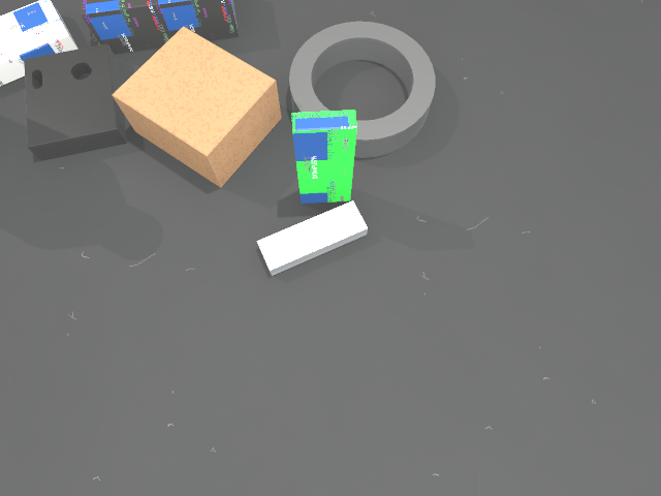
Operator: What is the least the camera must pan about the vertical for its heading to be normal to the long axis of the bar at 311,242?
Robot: 25 degrees.
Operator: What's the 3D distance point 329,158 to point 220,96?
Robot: 9.5 cm.
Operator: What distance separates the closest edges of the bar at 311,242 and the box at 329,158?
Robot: 0.5 cm.
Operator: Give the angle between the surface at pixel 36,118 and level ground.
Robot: 0 degrees.
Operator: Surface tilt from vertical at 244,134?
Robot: 0 degrees.
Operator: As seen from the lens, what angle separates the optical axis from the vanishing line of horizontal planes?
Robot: 69 degrees.
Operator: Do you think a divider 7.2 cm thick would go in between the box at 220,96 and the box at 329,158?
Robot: No.
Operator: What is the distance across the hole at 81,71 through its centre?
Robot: 1.6 cm.
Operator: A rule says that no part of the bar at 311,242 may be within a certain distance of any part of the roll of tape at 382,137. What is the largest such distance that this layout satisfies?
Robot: 4.2 cm.
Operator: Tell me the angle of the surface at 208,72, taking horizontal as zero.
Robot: 0 degrees.
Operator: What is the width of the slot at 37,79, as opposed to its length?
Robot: 0.7 cm.
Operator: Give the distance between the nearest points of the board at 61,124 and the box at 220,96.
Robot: 0.7 cm.
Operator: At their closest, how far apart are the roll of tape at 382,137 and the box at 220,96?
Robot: 1.0 cm.
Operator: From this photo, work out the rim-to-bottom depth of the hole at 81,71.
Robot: 1.1 cm.
